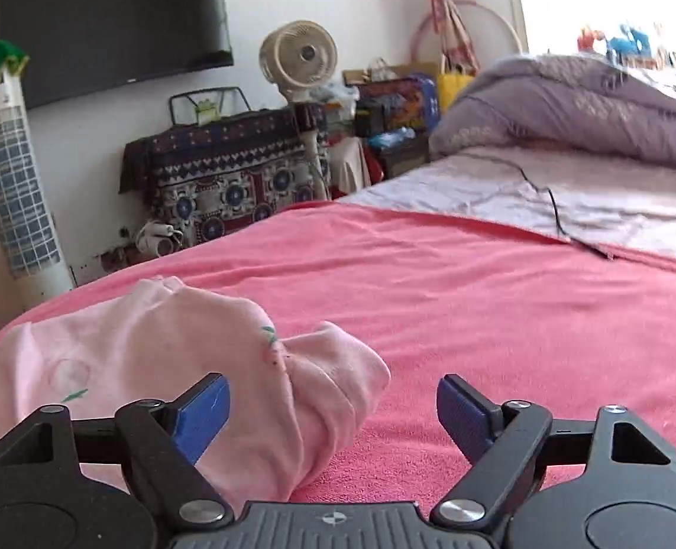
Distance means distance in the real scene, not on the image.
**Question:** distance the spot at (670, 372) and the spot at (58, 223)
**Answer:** Roughly 155.1 cm.

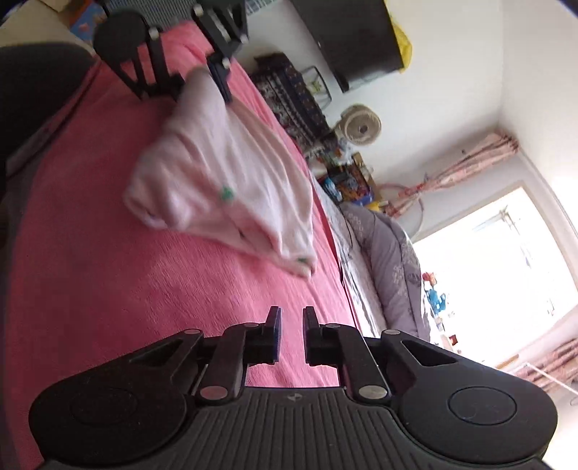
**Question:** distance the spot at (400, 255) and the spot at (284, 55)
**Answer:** Roughly 126.3 cm.

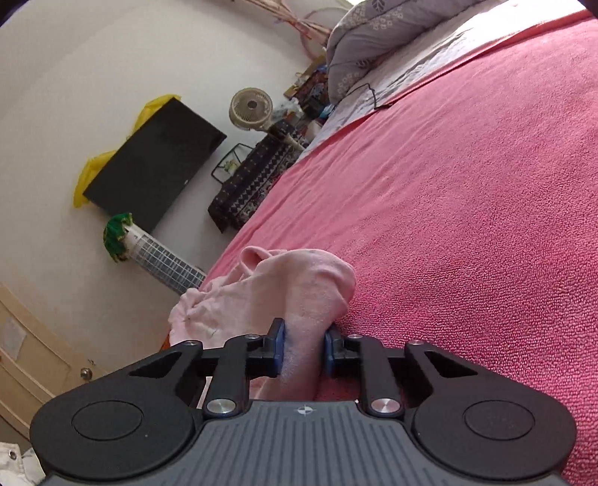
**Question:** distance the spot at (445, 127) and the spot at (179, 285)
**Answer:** Roughly 137.1 cm.

